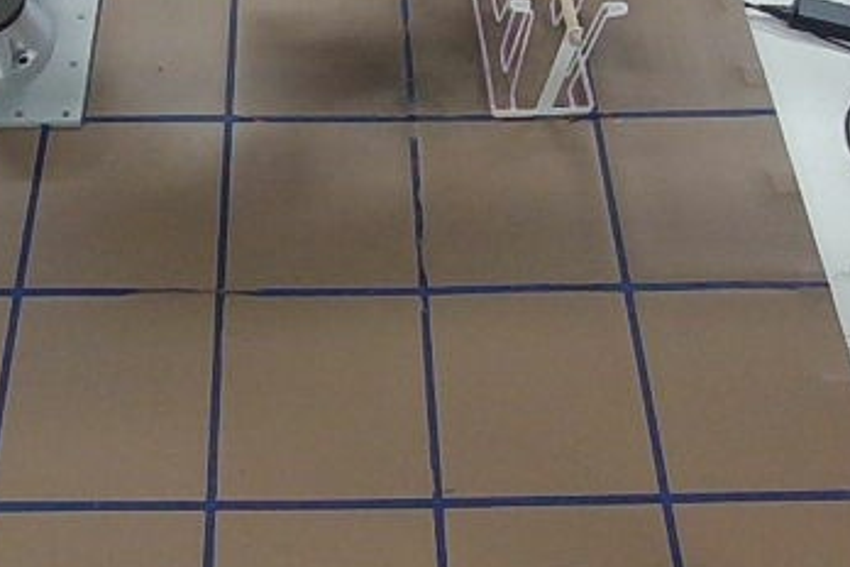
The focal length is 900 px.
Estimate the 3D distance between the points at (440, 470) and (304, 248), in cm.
29.8
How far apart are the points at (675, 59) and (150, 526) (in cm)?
88.4
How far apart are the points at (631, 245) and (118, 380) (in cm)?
62.2
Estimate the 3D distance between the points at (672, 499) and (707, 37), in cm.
62.1
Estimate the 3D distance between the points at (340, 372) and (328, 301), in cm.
8.5
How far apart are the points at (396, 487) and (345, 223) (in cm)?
31.3
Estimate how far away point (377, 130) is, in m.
1.170
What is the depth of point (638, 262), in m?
1.073
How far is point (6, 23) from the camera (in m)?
1.126
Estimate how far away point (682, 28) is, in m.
1.242
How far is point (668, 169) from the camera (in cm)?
113.7
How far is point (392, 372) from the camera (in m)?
1.013
